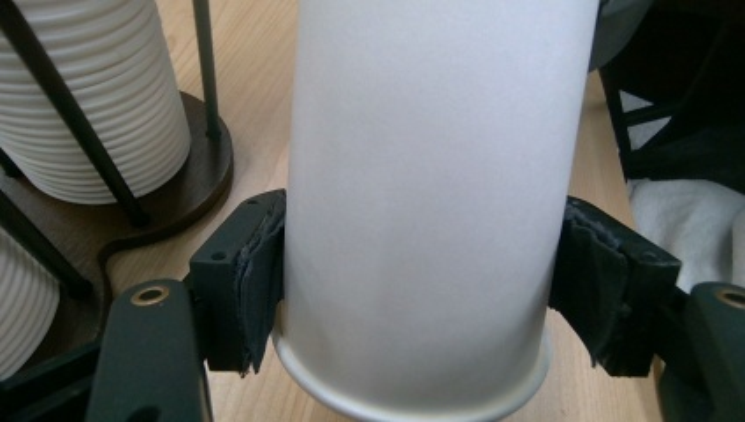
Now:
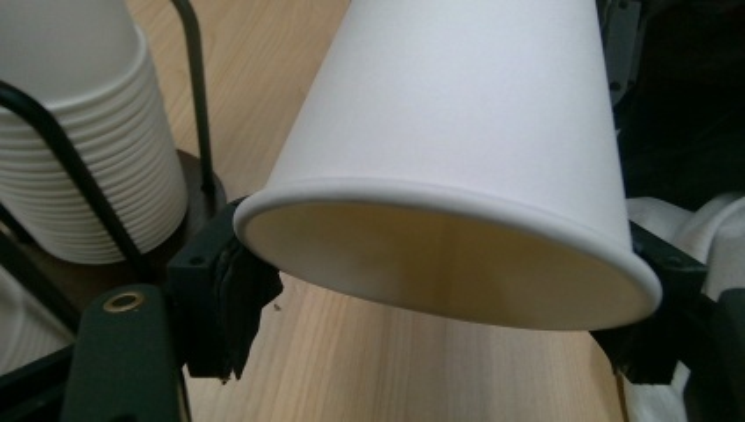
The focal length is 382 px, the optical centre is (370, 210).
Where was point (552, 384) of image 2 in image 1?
[580, 374]
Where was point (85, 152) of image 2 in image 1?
[60, 62]
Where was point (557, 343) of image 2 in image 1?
hidden
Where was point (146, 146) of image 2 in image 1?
[137, 69]
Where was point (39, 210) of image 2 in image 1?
[16, 133]
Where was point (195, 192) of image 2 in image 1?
[199, 138]
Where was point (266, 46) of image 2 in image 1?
out of view
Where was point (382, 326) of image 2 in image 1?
hidden
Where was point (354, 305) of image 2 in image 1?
hidden
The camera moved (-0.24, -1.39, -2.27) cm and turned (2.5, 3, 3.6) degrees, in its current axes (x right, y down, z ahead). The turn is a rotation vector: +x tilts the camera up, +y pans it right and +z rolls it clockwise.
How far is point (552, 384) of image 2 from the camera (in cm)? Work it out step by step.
In image 1: (580, 374)
Lens distortion: small
With the camera's turn undone = (580, 374) rotated by (-2.5, -3, -3.6) degrees = (569, 376)
Disparity in x = 569 - 552 = 17 px
Pixels from centre = 569 - 370 = 199 px
Depth = (focal length * move right - pixels from centre * move ahead) / disparity = (382 * (-0.24) - 199 * (-2.27)) / 17 = (-91.68 - (-451.73)) / 17 = 360.05 / 17 = 21.2 cm
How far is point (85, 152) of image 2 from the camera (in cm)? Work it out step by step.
In image 1: (60, 62)
Lens distortion: small
With the camera's turn undone = (60, 62) rotated by (-2.5, -3, -3.6) degrees = (22, 95)
Disparity in x = 22 - 85 = -63 px
Pixels from centre = 22 - 370 = -348 px
Depth = (focal length * move right - pixels from centre * move ahead) / disparity = (382 * (-0.24) - (-348) * (-2.27)) / (-63) = (-91.68 - 789.96) / (-63) = -881.64 / (-63) = 14.0 cm
